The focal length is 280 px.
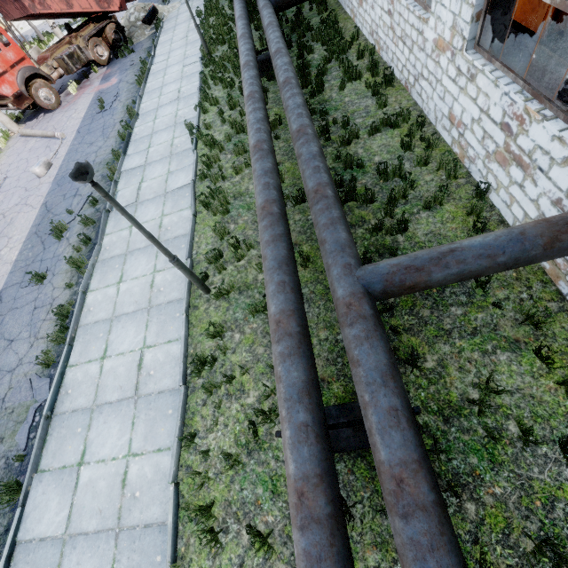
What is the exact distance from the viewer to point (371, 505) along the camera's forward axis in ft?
12.5

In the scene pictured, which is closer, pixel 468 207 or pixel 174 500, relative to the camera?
pixel 174 500

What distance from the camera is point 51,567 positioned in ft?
14.8

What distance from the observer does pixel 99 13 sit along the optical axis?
17.0 m

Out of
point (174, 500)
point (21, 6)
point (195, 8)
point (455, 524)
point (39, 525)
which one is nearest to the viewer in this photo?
point (455, 524)

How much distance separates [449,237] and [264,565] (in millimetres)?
6012

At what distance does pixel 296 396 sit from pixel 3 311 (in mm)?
9327

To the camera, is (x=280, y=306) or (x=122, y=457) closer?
(x=280, y=306)

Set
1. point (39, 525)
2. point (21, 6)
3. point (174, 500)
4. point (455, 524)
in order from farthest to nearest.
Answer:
1. point (21, 6)
2. point (39, 525)
3. point (174, 500)
4. point (455, 524)

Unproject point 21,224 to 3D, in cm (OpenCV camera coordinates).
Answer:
(-955, -218, 1034)

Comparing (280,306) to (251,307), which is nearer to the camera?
(280,306)

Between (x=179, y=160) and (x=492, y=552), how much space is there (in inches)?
443

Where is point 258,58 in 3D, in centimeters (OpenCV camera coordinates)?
(-94, -841, 1057)

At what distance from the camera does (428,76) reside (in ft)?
22.0

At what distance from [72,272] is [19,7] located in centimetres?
1592

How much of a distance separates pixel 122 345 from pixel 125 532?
3.33 meters

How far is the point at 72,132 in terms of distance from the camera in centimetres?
1341

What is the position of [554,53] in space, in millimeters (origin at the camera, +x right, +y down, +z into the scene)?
(6226, -5306, 6543)

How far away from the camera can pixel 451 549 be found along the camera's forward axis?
101 inches

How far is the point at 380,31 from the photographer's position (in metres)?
8.80

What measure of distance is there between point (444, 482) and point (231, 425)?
3195 mm

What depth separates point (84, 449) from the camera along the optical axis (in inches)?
210

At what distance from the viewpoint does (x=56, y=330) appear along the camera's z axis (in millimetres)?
7113
